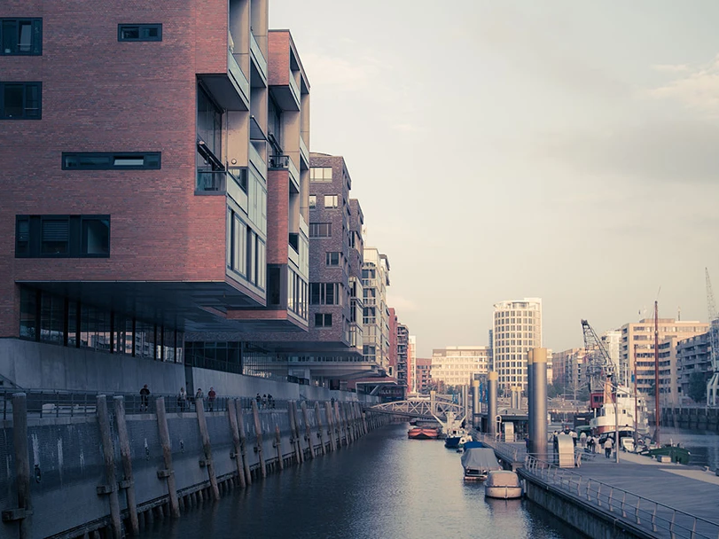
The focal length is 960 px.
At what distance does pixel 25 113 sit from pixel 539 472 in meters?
32.7

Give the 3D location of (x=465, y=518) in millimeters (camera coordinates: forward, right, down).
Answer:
(47913, 5303, 12400)

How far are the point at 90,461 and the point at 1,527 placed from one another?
7.36 metres

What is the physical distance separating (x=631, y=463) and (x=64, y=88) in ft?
128

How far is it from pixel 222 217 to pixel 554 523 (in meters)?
21.5

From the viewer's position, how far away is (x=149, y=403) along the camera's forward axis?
147ft

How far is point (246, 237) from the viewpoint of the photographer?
56.0 metres

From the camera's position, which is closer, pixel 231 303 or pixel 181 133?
pixel 181 133

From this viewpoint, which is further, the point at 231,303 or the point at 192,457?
the point at 231,303

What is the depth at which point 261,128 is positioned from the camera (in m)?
64.8

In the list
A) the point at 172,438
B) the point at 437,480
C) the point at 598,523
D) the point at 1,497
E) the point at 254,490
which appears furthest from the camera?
the point at 437,480

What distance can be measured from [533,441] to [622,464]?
19.7ft

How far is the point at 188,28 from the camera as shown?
160 feet

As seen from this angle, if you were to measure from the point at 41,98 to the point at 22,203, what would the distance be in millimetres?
5343

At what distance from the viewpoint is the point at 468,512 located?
164 ft

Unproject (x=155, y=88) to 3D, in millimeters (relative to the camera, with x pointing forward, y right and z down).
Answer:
(48024, -10215, -9082)

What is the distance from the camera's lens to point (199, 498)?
160 ft

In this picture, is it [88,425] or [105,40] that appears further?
[105,40]

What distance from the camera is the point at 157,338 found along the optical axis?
69.1 meters

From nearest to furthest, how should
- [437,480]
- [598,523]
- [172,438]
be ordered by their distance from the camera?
[598,523] → [172,438] → [437,480]

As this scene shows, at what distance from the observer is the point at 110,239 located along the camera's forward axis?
1831 inches

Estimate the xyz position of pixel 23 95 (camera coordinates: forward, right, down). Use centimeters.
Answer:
(4729, -1659, -860)

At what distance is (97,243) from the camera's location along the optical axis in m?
46.5
